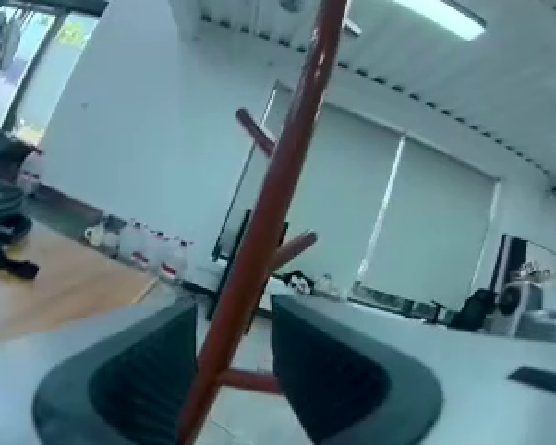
In the actual world, the surface at (366, 43) is how far from the surface at (52, 165)? Use feet. Answer: 12
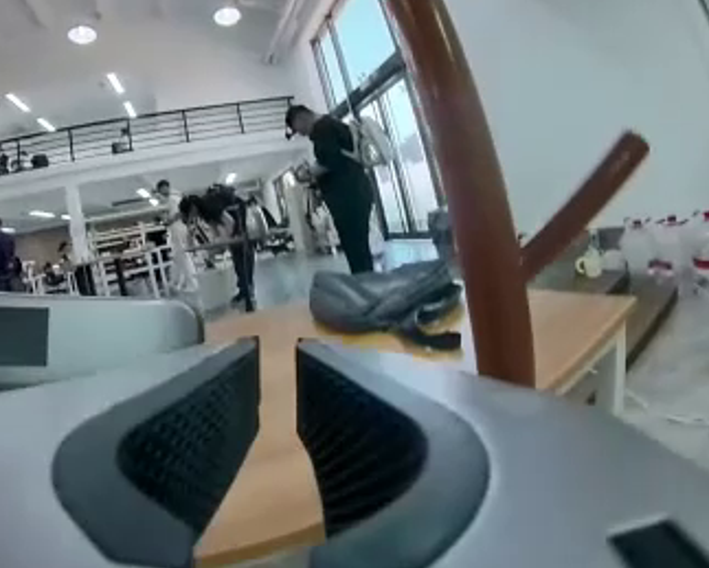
In the actual world, the surface at (378, 62) is how far from the surface at (569, 165)? Use feet. Answer: 11
